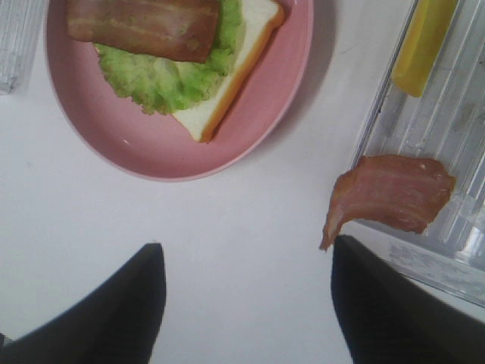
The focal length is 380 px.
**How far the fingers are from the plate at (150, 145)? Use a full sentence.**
Distance from the claw tips to the plate is estimated at 0.198 m.

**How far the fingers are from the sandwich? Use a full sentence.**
Distance from the claw tips to the sandwich is estimated at 0.176 m.

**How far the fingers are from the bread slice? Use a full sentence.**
Distance from the claw tips to the bread slice is estimated at 0.184 m.

